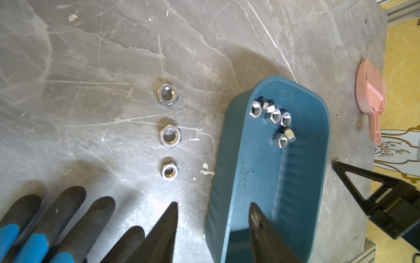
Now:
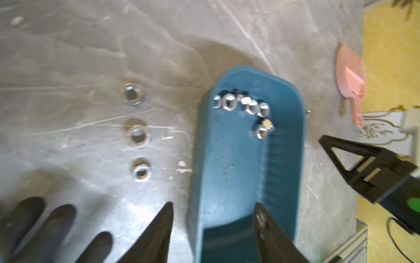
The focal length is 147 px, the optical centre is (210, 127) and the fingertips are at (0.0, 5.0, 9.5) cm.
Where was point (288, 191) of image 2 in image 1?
[306, 203]
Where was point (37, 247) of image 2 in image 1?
[83, 235]
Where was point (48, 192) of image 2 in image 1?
[85, 182]
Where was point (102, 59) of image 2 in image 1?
[143, 59]
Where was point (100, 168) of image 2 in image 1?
[132, 163]
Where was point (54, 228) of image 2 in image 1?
[98, 219]
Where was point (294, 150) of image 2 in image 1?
[314, 162]
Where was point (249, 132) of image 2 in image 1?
[270, 141]
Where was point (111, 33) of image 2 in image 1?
[153, 35]
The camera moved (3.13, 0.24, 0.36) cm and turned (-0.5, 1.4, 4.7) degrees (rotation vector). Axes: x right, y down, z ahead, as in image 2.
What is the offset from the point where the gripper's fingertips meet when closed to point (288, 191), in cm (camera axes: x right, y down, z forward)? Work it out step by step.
In image 1: (306, 203)
Lens distortion: small
Without the rotation = (306, 203) rotated by (0.5, -1.4, -4.7) degrees = (306, 192)
Shift in x = 306 - 288 = 18 px
Pixels from centre = 306 - 210 = 96 px
Depth = (focal length * move right - pixels from centre * move ahead) / shift = (147 * 3.13 - 96 * 0.36) / 18 = (460.11 - 34.56) / 18 = 425.55 / 18 = 23.6 cm
Right of the camera: about 12.5 cm
Down from the camera: about 9.6 cm
Offset = (right, down, depth) - fingertips = (12.5, 9.6, 23.6) - (0.0, 5.0, 9.5) = (12.5, 4.6, 14.1) cm
Between the fingers? no
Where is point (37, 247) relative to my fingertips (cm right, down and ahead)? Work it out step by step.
In image 1: (83, 235)
Lens distortion: small
Without the rotation = (83, 235) rotated by (0.5, -1.4, -4.7) degrees = (87, 246)
Shift in x = 87 - 37 = 50 px
Pixels from centre = 87 - 210 = -123 px
Depth = (focal length * move right - pixels from centre * move ahead) / shift = (147 * 3.13 - (-123) * 0.36) / 50 = (460.11 - (-44.28)) / 50 = 504.39 / 50 = 10.1 cm
Right of the camera: about -12.0 cm
Down from the camera: about 7.8 cm
Offset = (right, down, depth) - fingertips = (-12.0, 7.8, 10.1) - (0.0, 5.0, 9.5) = (-12.0, 2.8, 0.6) cm
Between the fingers? no
